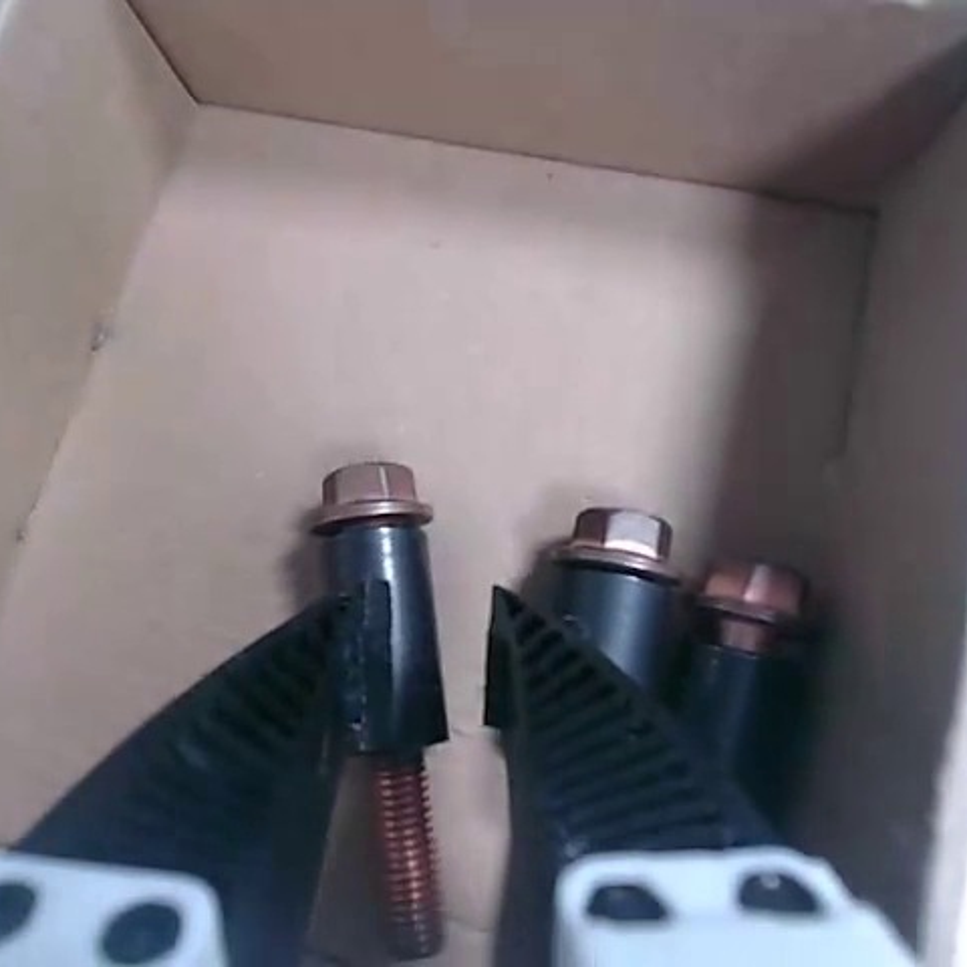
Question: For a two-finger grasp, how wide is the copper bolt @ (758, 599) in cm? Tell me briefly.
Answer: About 1.4 cm, judging by the image.

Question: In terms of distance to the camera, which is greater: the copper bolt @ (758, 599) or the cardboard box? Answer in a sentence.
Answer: That would be the cardboard box.

